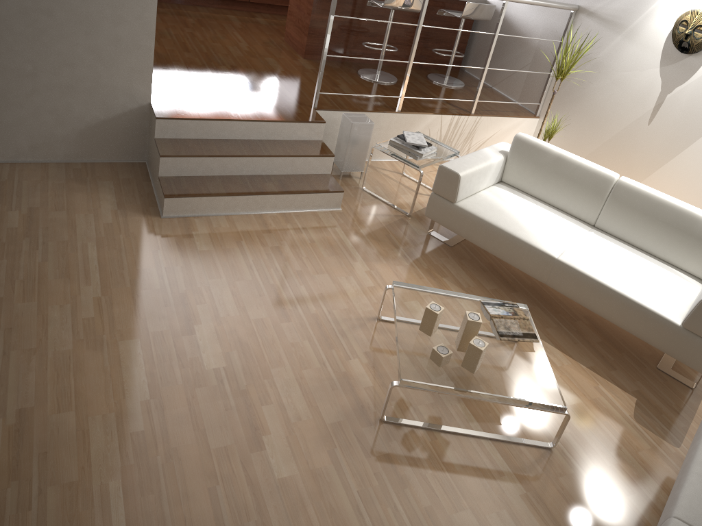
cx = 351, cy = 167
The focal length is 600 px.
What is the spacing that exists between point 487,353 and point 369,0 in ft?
12.1

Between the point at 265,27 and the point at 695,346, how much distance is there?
16.8 feet

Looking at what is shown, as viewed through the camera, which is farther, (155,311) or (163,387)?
(155,311)

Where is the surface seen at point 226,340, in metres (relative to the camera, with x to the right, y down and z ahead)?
(-0.59, 0.83, 2.85)

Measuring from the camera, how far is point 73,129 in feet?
13.0

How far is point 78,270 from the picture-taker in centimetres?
309

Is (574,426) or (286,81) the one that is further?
(286,81)

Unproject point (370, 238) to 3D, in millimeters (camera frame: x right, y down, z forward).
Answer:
(128, 471, 3947)

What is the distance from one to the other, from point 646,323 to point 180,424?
2378mm

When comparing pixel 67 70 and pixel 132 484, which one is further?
pixel 67 70

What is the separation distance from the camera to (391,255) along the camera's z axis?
3.81 meters

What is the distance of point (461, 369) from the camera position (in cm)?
264

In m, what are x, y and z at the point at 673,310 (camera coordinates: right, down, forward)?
(1.70, 0.76, 3.16)

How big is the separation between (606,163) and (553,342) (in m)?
2.15

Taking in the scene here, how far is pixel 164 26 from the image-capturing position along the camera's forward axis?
19.1 ft

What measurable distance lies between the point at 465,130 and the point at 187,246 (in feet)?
9.31

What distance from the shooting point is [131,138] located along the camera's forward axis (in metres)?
4.15

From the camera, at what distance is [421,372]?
2.57 m

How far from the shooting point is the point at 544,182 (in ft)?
13.2

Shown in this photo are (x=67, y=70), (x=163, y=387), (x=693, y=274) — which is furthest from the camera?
(x=67, y=70)

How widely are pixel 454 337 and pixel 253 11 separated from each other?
17.5 feet

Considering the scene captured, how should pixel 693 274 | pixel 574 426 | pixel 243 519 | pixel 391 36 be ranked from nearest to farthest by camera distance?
pixel 243 519, pixel 574 426, pixel 693 274, pixel 391 36

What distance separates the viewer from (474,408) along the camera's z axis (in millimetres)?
2785
